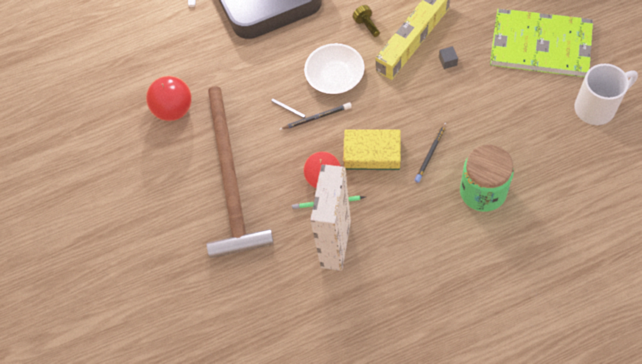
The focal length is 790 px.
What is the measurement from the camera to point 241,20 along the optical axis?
1.56m

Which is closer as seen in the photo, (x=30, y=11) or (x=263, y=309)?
(x=263, y=309)

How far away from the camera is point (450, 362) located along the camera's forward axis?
1.23m

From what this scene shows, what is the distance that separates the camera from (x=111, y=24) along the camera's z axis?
1.58m

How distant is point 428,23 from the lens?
147.9 cm

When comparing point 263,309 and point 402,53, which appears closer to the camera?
point 263,309

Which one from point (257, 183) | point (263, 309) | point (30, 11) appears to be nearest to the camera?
point (263, 309)

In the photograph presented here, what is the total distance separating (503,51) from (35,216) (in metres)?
0.91

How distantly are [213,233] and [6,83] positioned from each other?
0.54 metres

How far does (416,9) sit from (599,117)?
38.9 cm

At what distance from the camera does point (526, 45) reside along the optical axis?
1465mm

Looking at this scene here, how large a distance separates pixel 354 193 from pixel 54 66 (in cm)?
65.7

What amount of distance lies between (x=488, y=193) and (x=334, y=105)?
1.145 ft

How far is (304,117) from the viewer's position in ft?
4.75

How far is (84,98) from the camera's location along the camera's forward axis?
1.51 m

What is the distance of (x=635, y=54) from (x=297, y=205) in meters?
0.69

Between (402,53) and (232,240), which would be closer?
(232,240)

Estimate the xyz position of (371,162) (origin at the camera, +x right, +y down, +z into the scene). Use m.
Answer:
(0.088, -0.034, 1.367)

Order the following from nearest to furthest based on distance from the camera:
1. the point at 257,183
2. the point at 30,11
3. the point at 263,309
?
the point at 263,309
the point at 257,183
the point at 30,11

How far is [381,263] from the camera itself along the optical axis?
131.5 cm

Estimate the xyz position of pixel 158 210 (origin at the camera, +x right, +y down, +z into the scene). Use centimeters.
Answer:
(-28.7, 5.0, 139.0)

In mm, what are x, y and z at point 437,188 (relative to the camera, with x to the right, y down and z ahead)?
(204, 11, 1368)

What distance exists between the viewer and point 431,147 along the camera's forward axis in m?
1.40
